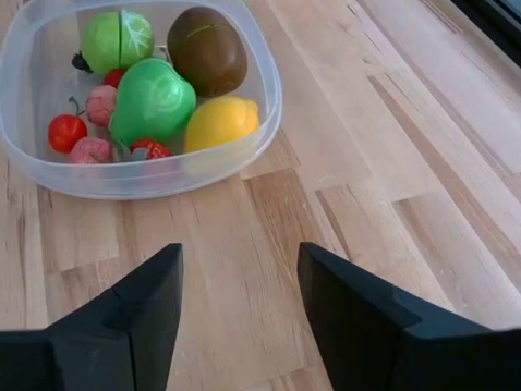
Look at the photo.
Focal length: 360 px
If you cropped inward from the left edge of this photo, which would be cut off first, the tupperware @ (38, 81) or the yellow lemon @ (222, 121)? the tupperware
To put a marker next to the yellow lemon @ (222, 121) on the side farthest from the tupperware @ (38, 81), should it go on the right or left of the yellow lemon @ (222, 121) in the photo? right
